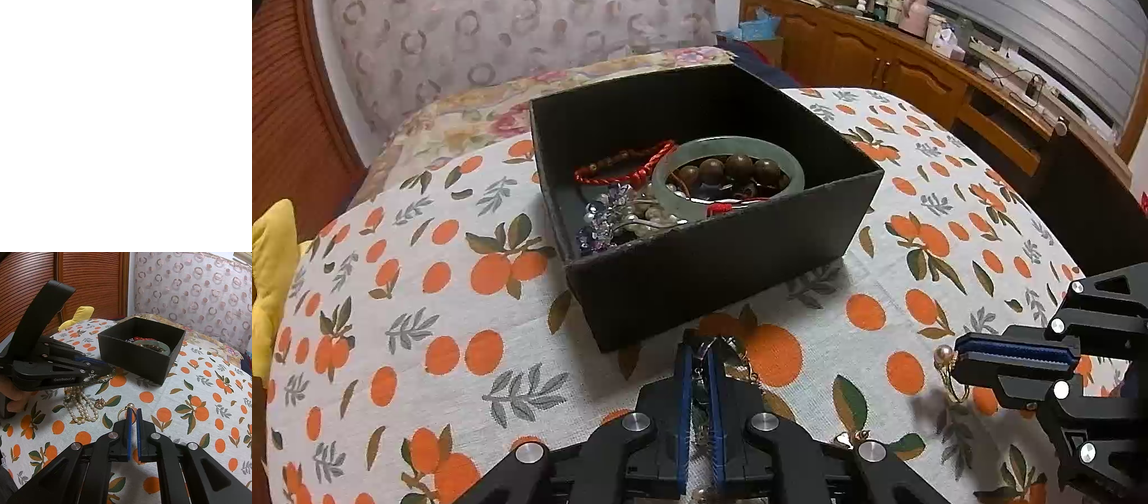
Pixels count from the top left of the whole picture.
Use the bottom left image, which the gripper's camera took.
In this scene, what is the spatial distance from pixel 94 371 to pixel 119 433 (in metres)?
0.108

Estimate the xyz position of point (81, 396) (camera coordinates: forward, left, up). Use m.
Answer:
(0.170, 0.067, -0.027)

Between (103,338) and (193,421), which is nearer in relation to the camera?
(193,421)

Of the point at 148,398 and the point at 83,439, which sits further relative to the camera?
the point at 148,398

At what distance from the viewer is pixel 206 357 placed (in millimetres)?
247

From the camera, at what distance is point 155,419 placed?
0.143 metres

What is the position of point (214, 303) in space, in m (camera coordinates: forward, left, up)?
(1.181, -1.326, 1.182)

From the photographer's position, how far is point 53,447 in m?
0.113

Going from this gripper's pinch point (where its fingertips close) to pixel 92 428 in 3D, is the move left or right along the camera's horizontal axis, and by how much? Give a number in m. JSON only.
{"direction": "left", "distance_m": 0.052}

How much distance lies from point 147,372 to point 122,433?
0.392 feet

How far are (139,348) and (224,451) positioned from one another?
0.193 metres

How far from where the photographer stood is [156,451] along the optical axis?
65mm

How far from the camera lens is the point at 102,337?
19.1 centimetres

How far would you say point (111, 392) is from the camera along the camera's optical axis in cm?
17.6

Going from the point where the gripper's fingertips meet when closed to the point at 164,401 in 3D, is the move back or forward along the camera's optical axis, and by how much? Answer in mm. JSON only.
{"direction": "forward", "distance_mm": 36}

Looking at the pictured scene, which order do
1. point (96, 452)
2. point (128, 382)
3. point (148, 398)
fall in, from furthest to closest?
1. point (128, 382)
2. point (148, 398)
3. point (96, 452)

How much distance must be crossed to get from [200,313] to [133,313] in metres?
1.281

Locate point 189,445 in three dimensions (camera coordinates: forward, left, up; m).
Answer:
(0.059, -0.040, -0.043)

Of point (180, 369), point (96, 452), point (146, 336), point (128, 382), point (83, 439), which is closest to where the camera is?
point (96, 452)

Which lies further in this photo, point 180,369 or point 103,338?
point 180,369

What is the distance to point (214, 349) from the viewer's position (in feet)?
2.843

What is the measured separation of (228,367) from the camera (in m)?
0.225

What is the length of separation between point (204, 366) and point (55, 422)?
300 millimetres

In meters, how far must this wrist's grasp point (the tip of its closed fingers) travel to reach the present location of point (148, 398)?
0.049

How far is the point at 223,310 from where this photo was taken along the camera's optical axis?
3.746 ft

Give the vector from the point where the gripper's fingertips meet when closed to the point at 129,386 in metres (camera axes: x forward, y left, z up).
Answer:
(0.057, 0.005, 0.028)

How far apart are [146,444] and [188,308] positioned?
211.2 cm
